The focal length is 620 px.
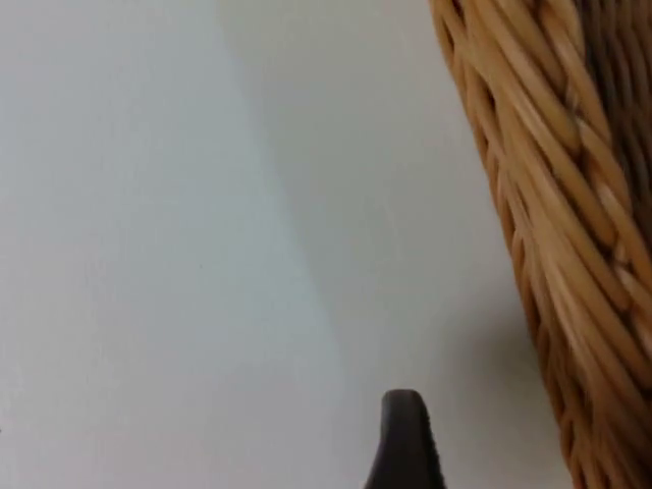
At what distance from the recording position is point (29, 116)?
144 mm

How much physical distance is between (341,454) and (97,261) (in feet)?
0.247

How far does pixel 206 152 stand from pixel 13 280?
0.172 ft

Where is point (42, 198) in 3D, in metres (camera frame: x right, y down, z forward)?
(-0.066, -0.013, 0.144)

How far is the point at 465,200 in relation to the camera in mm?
168

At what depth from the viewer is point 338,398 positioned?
0.156 meters

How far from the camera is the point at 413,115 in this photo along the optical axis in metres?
0.167

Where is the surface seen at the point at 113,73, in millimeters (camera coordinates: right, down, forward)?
(-51, -43, 149)

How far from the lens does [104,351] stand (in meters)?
0.144

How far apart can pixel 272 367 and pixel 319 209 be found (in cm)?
4.1

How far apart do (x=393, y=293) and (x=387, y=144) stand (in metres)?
0.039

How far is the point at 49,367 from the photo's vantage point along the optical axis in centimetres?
14.1

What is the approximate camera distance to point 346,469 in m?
0.156

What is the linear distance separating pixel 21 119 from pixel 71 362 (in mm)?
56

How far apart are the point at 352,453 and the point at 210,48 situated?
10.7 centimetres

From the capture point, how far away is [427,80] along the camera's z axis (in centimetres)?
16.8

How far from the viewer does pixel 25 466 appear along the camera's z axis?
138 mm

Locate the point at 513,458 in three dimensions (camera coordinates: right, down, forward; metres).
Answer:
(0.049, 0.055, 0.169)
